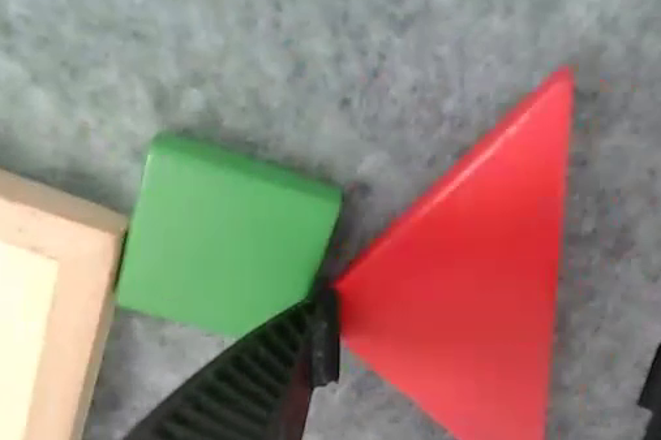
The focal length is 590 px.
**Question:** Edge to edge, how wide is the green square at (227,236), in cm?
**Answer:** 3.6

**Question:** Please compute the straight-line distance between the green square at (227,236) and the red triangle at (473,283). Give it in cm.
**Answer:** 4.8

